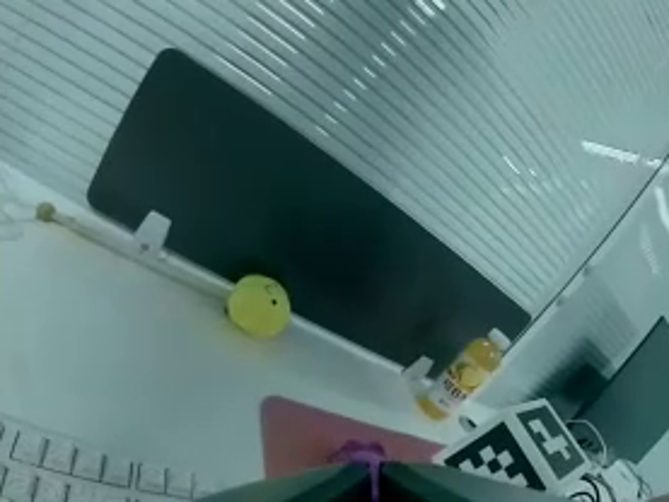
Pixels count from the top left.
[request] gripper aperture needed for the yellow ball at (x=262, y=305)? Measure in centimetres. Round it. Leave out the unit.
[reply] 8
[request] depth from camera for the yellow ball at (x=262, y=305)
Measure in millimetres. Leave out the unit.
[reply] 454
